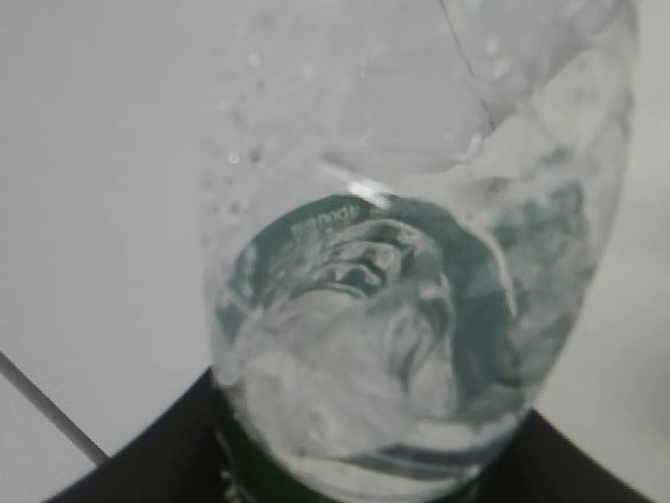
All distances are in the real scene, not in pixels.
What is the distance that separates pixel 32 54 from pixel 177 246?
136mm

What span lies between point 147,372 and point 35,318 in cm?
7.8

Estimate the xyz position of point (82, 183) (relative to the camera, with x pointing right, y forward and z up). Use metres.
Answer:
(-0.148, 0.341, 0.040)

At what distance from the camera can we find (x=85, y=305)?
14.02 inches

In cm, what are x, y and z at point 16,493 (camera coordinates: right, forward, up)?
(-19.2, 35.9, -14.6)

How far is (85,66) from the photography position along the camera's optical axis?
0.330 m

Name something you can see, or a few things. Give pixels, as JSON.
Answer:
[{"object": "bottle", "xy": [403, 263]}]

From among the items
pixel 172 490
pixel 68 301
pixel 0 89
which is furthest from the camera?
pixel 68 301

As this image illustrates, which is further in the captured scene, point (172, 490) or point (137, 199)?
point (137, 199)

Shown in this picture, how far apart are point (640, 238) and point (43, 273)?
0.333 metres

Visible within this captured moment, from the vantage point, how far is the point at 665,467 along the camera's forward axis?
213 mm

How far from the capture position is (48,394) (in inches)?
13.98

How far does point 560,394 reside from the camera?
0.828 ft

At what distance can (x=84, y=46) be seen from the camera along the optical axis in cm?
32.8

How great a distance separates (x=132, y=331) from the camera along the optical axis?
14.74 inches

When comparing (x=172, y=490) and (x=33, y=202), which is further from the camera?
(x=33, y=202)

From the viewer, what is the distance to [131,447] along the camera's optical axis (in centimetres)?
8.4

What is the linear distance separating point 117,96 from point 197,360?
0.181 m
